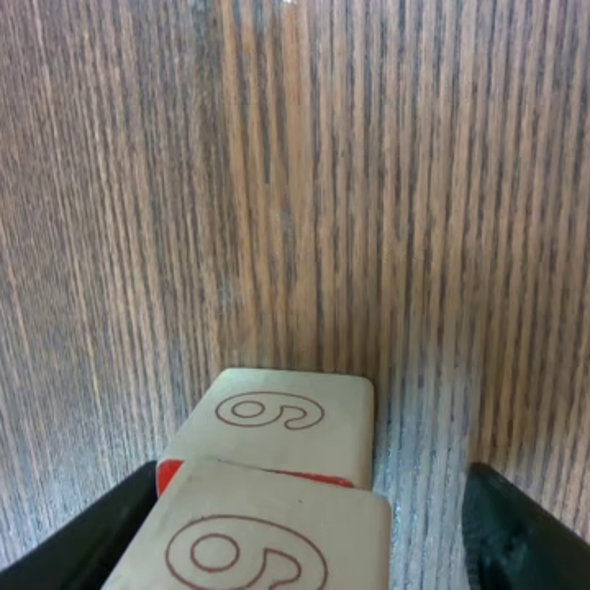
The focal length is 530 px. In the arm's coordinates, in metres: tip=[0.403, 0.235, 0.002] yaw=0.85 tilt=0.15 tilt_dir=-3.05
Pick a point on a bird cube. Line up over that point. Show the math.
Bird cube: at (277, 420)
Spot straight below the gripper: (324, 449)
Gap right in the image ≈ -0.005 m
Gap up in the image ≈ 0.018 m
Image right, in the arm's axes = (cos(yaw), sin(yaw)) = (cos(0.85), sin(0.85)) = (0.660, 0.751)
Image up, in the arm's axes = (-sin(yaw), cos(yaw)) = (-0.751, 0.660)
Move = gap right · image right + gap up · image up = -0.005 · (0.660, 0.751) + 0.018 · (-0.751, 0.660) = (-0.017, 0.008) m
Target = tip + move = (0.403, 0.235) + (-0.017, 0.008) = (0.386, 0.243) m
Length of the move = √((-0.017)² + 0.008²) = 0.019 m
Lined up before moving (within 0.02 m)? 0.019 < 0.02, so yes
